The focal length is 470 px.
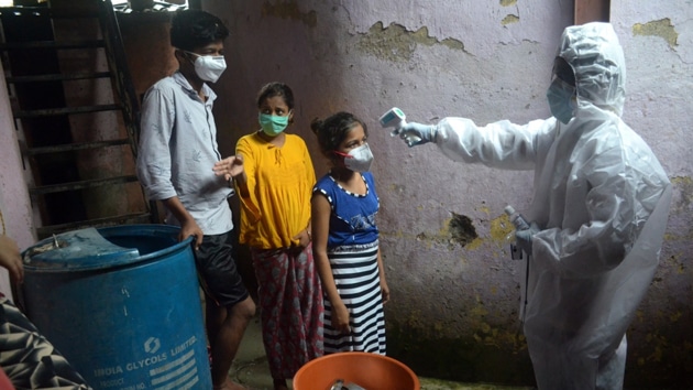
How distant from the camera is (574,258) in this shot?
1.46m

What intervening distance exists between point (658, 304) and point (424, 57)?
164 centimetres

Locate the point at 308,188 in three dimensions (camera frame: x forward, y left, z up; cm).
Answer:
(235, 19, 3)

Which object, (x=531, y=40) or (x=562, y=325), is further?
(x=531, y=40)

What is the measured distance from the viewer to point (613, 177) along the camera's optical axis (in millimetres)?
1405

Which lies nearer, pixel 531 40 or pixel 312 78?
pixel 531 40

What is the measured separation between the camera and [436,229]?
2.43 metres

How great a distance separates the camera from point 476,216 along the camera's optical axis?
2359mm

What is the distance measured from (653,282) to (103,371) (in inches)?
93.0

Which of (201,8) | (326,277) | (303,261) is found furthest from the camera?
(201,8)

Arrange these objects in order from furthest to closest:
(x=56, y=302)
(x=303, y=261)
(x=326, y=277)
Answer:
(x=303, y=261)
(x=326, y=277)
(x=56, y=302)

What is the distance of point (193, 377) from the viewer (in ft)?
5.53

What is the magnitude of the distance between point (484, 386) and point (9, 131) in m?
2.83

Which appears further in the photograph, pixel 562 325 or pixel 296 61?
pixel 296 61

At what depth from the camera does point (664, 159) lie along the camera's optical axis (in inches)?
82.5

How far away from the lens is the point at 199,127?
1.98 metres

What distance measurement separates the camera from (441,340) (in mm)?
2535

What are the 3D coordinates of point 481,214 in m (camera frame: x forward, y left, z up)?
(2.35, -0.68, -0.10)

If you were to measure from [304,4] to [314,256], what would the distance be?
55.6 inches

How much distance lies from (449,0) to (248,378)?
2256 millimetres

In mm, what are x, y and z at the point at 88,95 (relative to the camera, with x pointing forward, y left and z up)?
(4168, 2301, 888)

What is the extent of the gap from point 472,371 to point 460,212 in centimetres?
89

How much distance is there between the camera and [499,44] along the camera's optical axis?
2.19 m
